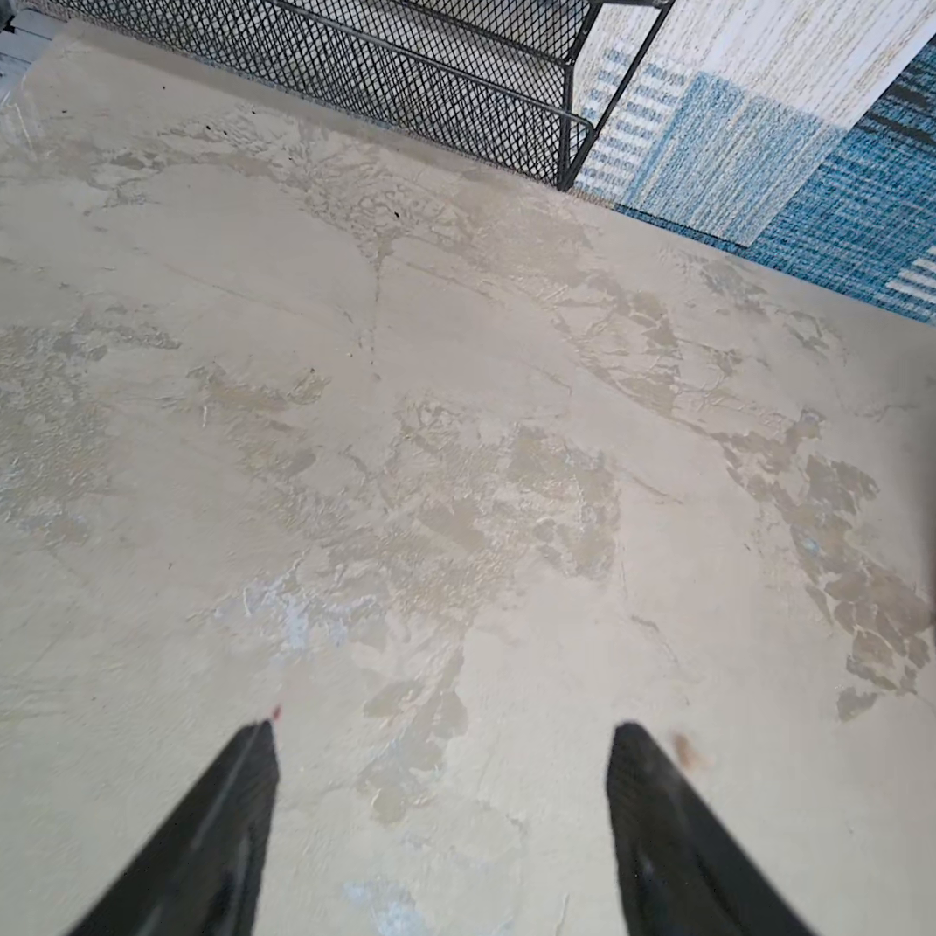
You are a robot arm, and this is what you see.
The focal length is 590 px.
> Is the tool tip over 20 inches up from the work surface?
no
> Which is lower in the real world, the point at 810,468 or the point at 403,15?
It's the point at 810,468.
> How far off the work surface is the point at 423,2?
It's 3.4 inches up.
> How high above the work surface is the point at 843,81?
It's 5.0 inches up.
